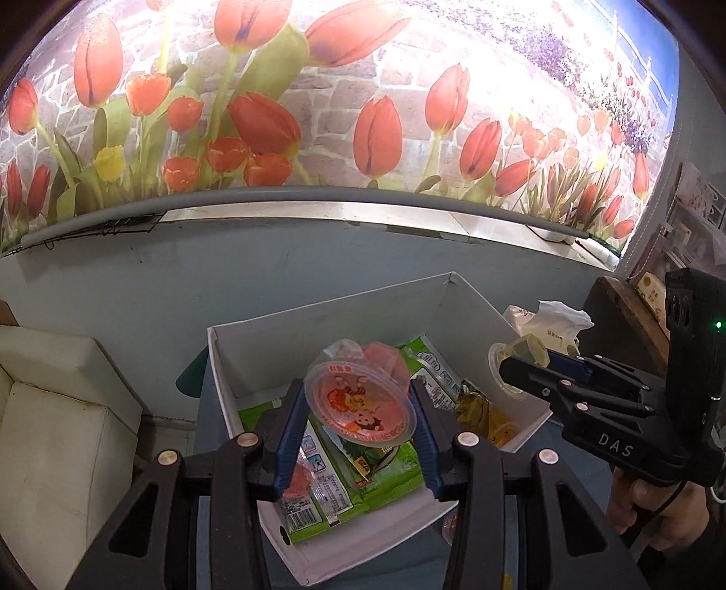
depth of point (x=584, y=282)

53.4 centimeters

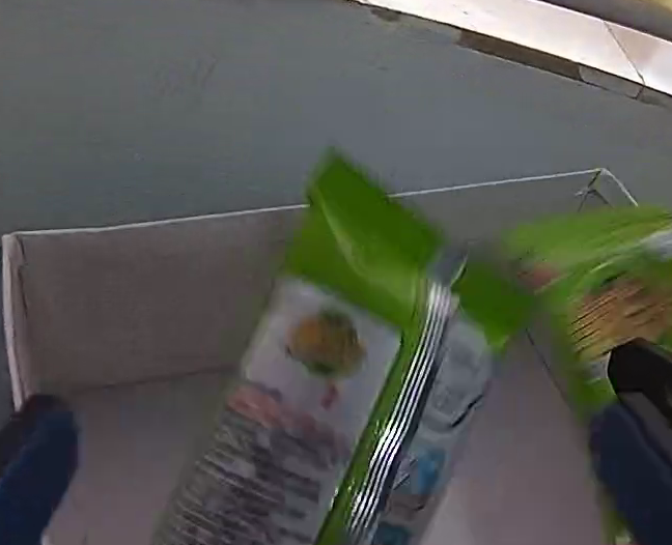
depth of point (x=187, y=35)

34.5 centimeters

